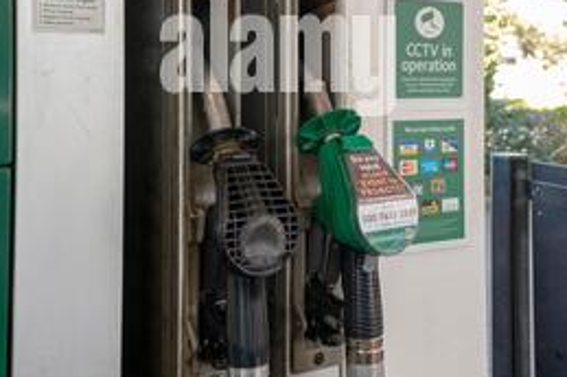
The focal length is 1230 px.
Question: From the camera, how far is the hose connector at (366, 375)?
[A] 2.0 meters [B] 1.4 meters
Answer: [A] 2.0 meters

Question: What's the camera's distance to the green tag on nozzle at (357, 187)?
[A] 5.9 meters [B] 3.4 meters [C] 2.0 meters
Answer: [C] 2.0 meters

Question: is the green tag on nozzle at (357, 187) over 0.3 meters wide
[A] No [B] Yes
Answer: [A] No

